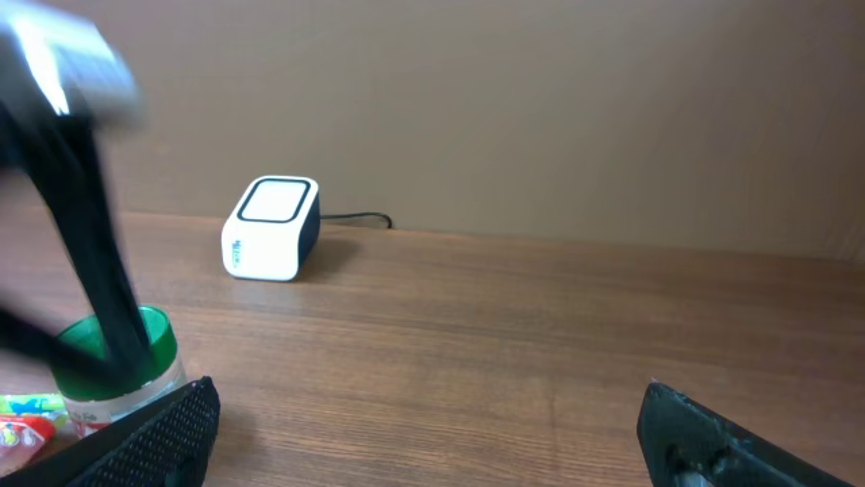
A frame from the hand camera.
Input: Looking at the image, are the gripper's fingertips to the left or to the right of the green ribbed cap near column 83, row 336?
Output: Right.
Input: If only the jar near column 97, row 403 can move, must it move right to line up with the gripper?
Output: Yep.
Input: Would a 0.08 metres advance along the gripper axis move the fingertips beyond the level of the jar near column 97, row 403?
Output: Nope.
